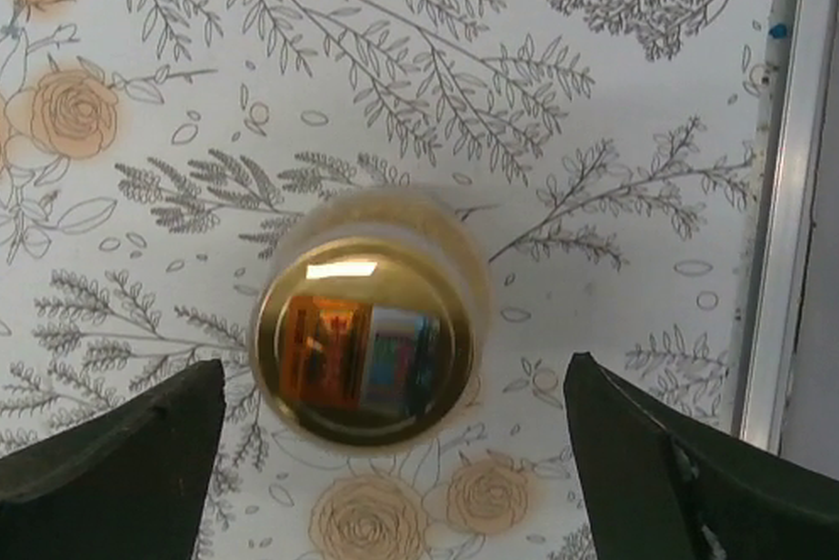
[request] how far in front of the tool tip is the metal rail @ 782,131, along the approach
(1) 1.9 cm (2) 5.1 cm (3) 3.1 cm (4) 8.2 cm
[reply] (4)
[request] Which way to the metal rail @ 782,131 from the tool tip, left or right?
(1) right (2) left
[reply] (1)
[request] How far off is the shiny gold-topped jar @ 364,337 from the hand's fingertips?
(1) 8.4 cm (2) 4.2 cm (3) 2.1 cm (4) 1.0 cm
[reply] (2)
